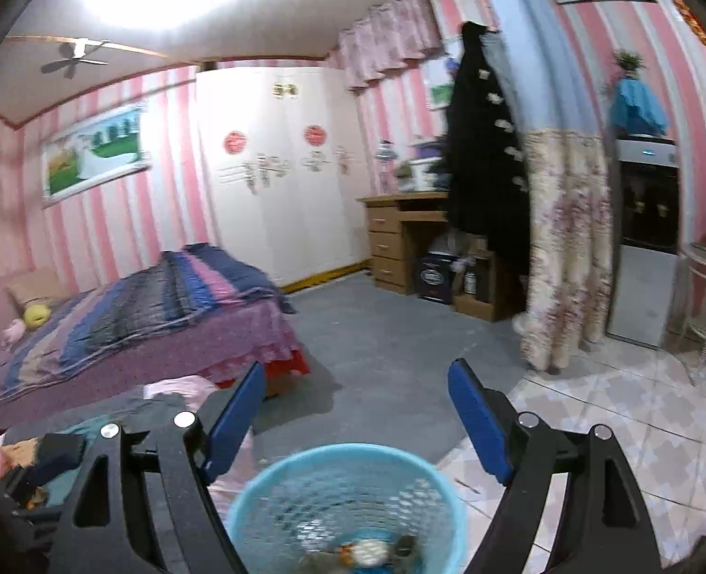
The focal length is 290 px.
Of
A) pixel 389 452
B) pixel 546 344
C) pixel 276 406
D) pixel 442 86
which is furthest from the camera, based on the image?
pixel 442 86

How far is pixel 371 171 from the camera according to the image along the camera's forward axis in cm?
277.1

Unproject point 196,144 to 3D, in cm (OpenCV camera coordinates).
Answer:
(-156.6, -141.2, 230.3)

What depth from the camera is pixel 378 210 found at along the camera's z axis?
2.06m

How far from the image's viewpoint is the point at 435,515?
252mm

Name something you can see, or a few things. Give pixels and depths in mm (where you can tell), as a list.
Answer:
- trash [368, 551]
- basket [261, 486]: 271 mm

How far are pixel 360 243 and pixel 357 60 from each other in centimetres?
191.6

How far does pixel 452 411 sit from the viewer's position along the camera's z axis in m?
0.95

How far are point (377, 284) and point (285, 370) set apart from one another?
4.594ft

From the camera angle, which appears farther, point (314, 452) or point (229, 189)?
point (229, 189)

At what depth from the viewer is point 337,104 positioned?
2431 mm

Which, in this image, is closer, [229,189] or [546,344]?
[546,344]

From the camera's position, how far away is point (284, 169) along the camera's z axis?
2.30 m

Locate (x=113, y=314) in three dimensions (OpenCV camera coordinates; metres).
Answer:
(-1.066, 0.125, 0.941)

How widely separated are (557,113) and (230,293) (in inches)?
52.47

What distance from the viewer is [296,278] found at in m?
2.55

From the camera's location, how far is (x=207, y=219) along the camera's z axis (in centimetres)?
255.7

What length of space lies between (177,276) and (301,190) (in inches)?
54.40
